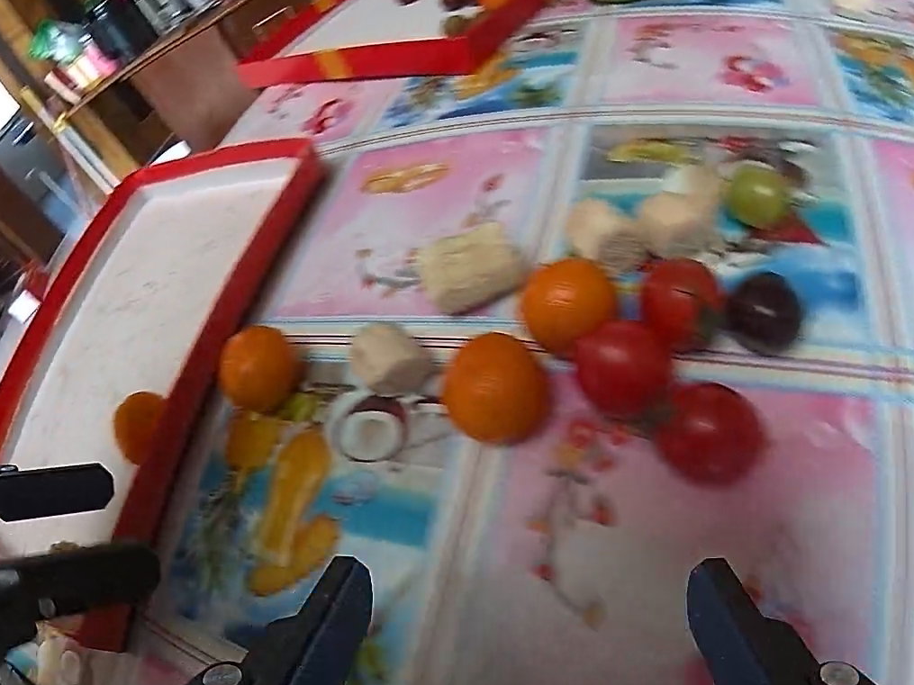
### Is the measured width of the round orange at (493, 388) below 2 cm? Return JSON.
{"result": false}

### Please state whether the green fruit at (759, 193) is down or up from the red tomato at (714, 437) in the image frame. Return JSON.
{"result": "up"}

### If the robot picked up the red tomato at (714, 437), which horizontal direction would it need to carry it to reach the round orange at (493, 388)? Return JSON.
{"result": "left"}

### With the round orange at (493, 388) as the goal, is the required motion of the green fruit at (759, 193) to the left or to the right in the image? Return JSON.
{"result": "left"}

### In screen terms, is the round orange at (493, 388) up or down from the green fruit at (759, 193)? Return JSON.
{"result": "down"}

